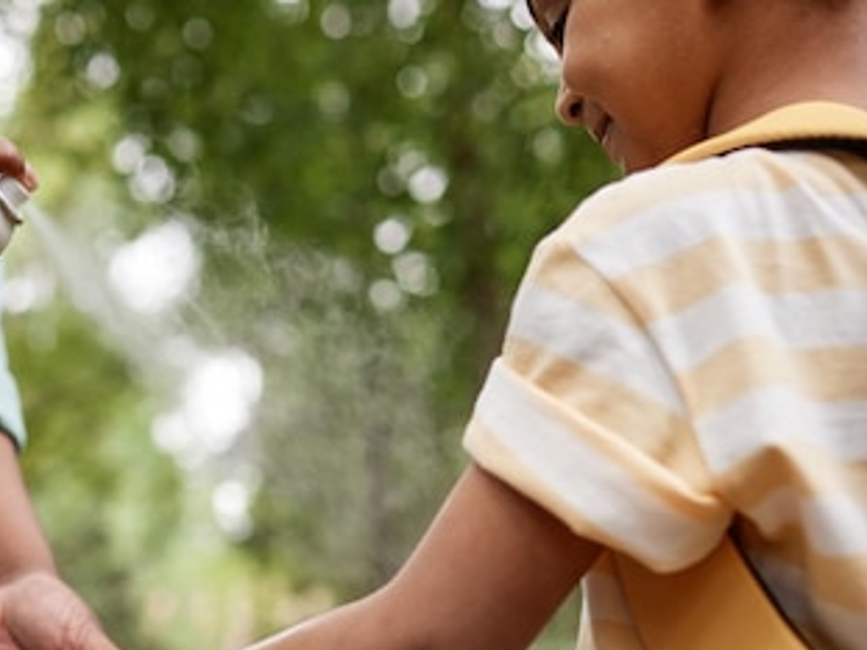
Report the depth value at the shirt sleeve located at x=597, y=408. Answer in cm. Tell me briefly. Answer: 95.4 cm or so.
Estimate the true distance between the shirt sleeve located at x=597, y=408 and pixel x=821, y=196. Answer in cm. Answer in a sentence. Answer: The distance is about 13.1 cm.
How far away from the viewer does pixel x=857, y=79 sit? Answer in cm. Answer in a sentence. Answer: It's 105.1 cm away.
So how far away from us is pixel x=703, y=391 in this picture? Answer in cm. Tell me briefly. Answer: Maybe 94.5 cm.
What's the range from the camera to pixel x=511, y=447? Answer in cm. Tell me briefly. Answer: Roughly 96.2 cm.
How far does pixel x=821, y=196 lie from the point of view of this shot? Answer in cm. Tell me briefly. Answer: Close to 96.5 cm.
